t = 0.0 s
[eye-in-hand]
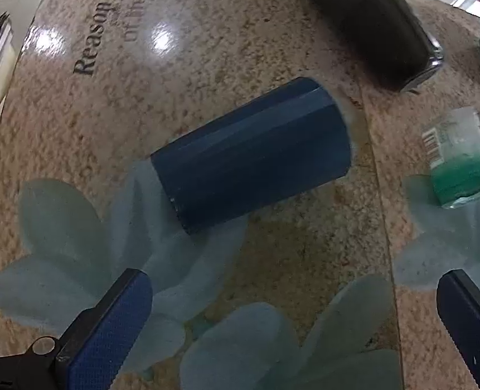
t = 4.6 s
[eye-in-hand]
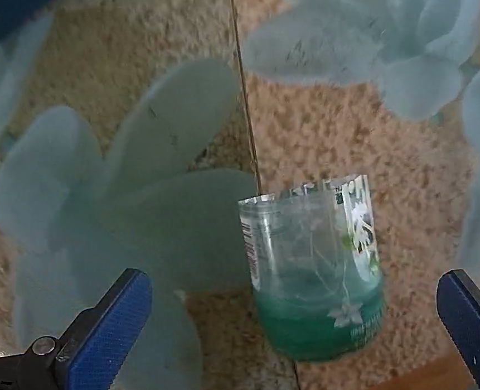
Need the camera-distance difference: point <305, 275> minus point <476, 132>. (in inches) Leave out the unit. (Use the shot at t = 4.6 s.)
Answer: -2.5
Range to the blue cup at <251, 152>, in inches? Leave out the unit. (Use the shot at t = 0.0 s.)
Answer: 7.6
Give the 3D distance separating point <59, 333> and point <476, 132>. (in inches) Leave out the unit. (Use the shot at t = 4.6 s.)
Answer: 12.4
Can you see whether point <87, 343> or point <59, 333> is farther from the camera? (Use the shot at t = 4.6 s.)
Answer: point <59, 333>
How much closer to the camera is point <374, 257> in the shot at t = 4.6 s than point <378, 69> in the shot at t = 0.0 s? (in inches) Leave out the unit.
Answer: 5.5
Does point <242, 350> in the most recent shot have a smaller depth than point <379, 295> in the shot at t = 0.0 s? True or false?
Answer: True
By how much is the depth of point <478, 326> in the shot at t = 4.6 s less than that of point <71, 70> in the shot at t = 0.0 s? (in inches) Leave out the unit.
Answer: 7.1
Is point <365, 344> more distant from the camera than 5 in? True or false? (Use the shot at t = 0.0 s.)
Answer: True
